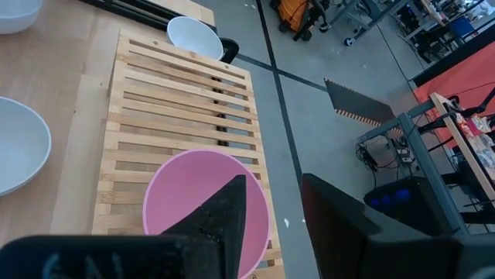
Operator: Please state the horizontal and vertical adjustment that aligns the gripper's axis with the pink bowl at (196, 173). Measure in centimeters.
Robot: It's 7 cm left and 9 cm down.
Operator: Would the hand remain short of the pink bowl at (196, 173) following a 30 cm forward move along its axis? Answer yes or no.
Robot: no
